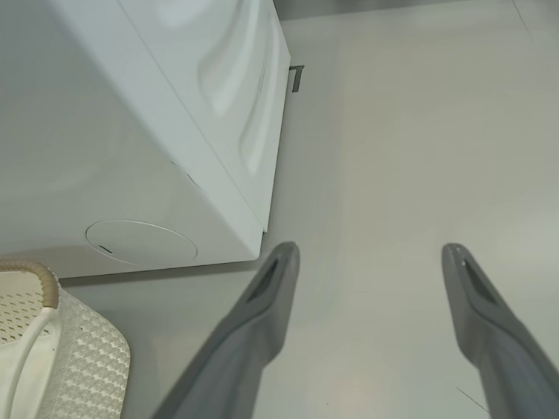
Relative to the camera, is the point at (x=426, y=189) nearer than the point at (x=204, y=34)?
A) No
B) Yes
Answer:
A)
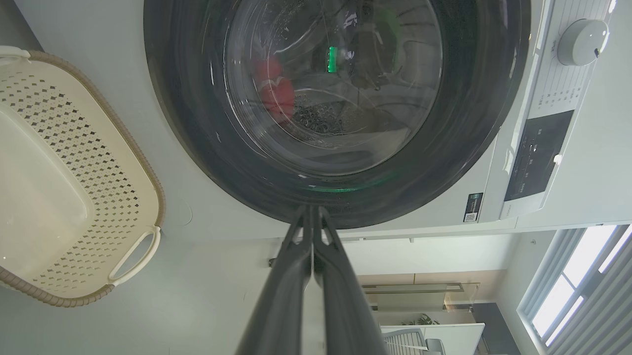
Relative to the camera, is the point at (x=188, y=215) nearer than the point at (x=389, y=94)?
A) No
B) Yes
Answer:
A)
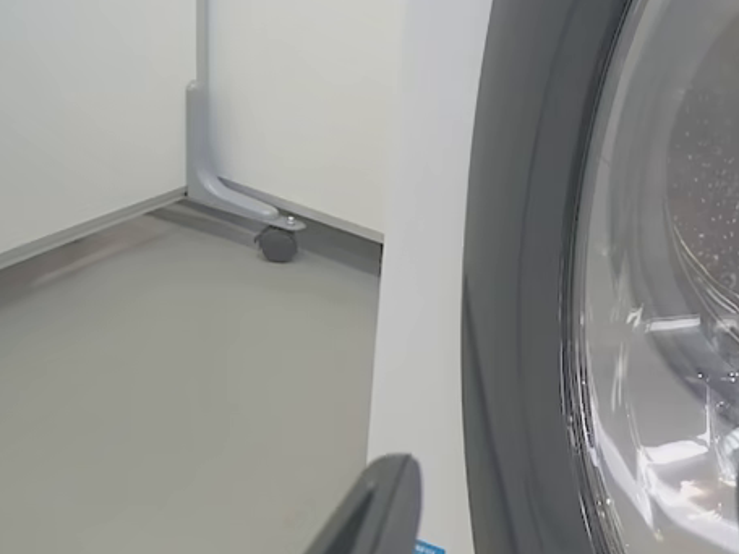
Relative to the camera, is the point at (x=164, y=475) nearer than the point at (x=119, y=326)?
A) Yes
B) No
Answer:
A)
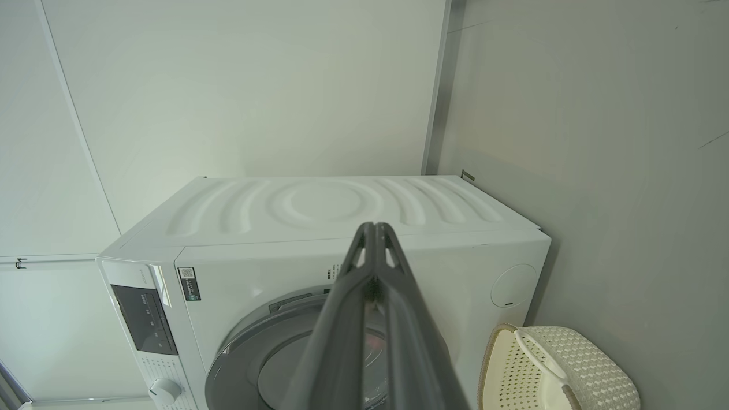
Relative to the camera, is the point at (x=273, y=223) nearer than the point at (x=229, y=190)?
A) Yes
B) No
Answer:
A)
